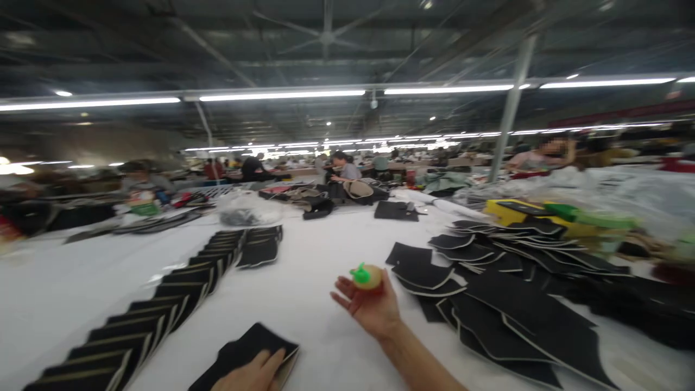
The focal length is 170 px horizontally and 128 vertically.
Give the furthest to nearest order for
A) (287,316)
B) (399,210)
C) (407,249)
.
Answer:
(399,210) → (407,249) → (287,316)

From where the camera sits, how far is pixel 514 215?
2.228 ft

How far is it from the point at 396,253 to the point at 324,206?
1.948 feet

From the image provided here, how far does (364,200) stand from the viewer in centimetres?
113.8

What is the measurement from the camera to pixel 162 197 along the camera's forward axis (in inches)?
57.71

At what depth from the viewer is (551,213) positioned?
1.965 ft

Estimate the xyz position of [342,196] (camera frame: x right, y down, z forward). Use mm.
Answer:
(-14, -13, 1100)

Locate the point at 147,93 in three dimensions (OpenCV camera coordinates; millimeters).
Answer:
(-1293, -912, 1106)

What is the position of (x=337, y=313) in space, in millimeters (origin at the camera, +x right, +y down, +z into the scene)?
(-17, 334, 369)

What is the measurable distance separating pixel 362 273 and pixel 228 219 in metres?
0.938

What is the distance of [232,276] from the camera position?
0.506m

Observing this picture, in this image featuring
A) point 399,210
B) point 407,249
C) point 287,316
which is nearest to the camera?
point 287,316

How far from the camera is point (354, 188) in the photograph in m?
1.158

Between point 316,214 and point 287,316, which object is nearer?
point 287,316

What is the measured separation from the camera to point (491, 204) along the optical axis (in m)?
0.807

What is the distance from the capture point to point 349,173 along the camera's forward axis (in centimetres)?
210.3

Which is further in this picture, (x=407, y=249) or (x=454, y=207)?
(x=454, y=207)

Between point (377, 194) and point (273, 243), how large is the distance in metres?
0.907

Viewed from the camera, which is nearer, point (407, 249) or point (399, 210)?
point (407, 249)

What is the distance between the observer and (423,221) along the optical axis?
33.22 inches

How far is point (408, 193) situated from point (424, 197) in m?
0.139

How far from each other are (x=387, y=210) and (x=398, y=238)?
26.7 cm

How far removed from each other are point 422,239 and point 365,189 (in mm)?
565
